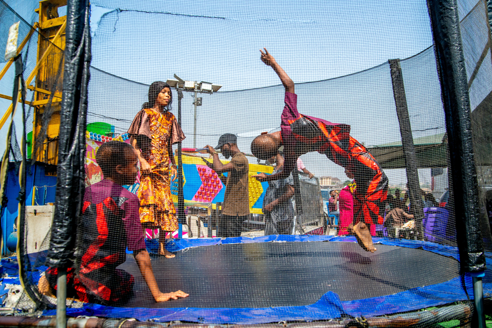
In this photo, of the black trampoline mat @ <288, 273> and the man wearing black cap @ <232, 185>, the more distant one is the man wearing black cap.
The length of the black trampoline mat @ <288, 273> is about 2.51 metres.
